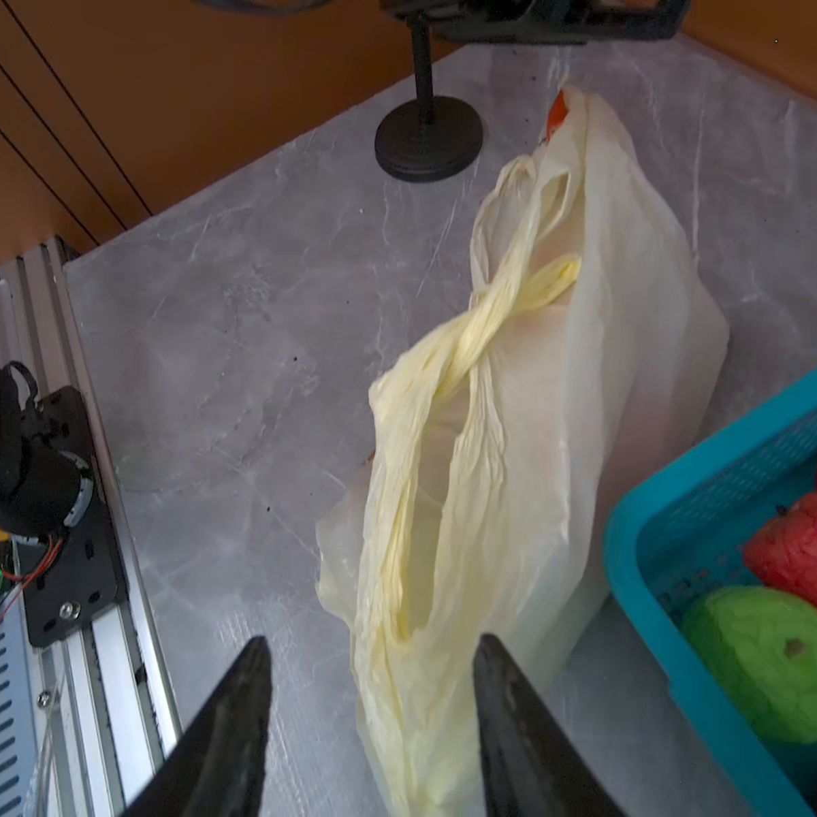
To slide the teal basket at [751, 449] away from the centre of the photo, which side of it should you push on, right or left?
left
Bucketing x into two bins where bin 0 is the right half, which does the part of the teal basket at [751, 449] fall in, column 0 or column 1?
column 0
